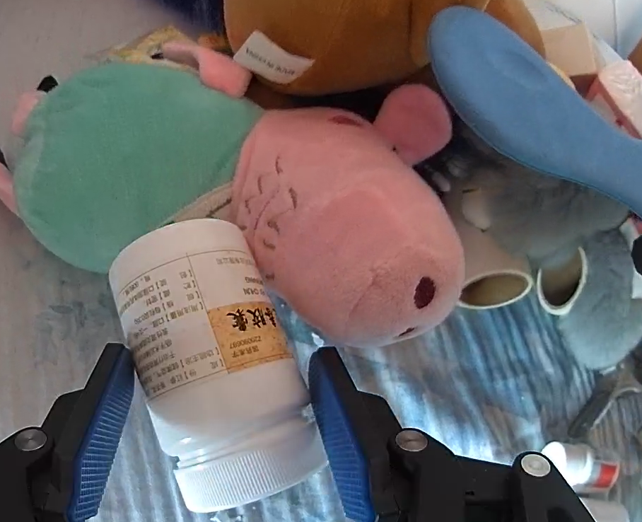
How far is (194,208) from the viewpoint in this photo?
139 mm

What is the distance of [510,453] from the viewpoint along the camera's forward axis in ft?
0.658

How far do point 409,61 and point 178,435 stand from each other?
0.500ft

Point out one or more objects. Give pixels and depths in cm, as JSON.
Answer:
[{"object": "white medicine bottle", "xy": [214, 361], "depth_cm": 10.3}, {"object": "pink pig plush", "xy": [232, 184], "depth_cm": 14.2}]

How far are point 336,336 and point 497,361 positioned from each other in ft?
0.478

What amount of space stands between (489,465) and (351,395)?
0.118ft

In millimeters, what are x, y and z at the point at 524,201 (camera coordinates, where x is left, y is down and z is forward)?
(-94, -25, 182)

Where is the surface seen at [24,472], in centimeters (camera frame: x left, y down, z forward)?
(5.0, 3.9, 5.8)

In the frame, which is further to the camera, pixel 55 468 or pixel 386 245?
pixel 386 245

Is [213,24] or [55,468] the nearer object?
[55,468]

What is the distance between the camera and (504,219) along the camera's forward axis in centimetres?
19.0

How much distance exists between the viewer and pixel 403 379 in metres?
0.202

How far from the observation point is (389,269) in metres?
0.109

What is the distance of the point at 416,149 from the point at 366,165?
2.39 inches

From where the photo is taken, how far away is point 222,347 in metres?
0.104

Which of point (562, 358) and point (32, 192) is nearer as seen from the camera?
point (32, 192)

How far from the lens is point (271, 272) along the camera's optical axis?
0.419ft

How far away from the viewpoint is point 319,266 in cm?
11.7
